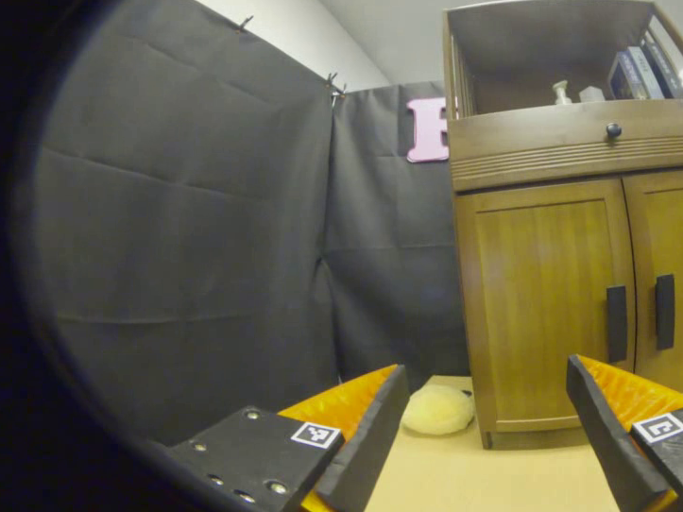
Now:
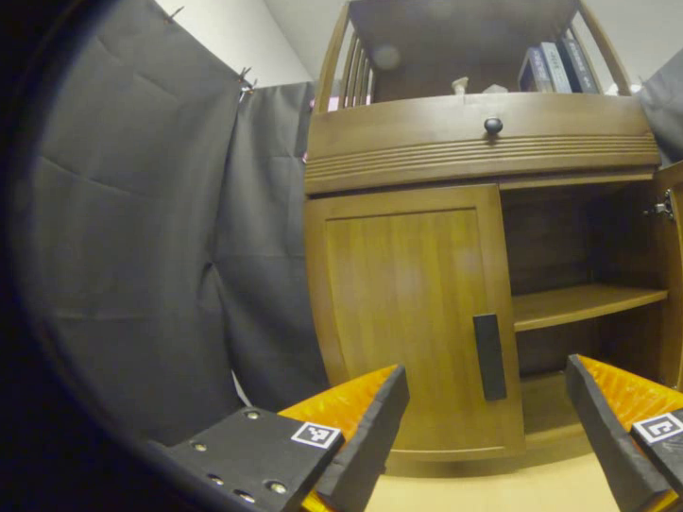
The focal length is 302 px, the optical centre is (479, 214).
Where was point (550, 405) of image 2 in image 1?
hidden
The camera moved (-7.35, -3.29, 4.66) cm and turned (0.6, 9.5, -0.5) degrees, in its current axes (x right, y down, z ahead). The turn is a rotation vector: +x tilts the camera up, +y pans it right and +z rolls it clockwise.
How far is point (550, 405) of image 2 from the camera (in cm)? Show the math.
Same point in image 1: hidden, so can't triangulate
Estimated depth: about 53.2 cm
